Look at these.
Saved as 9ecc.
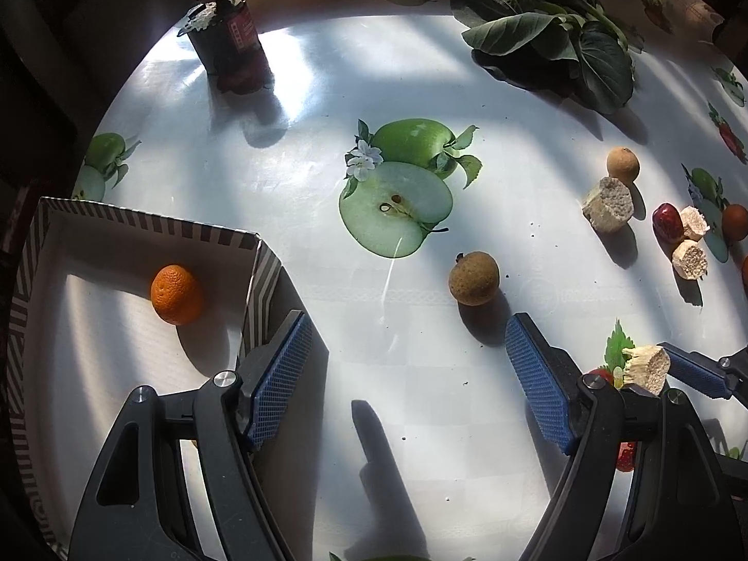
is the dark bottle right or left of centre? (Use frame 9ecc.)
left
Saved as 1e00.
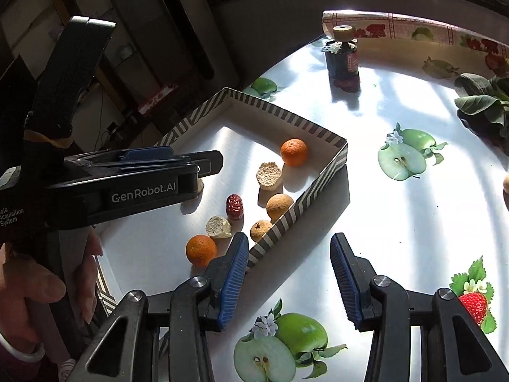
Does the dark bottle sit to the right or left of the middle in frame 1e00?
right
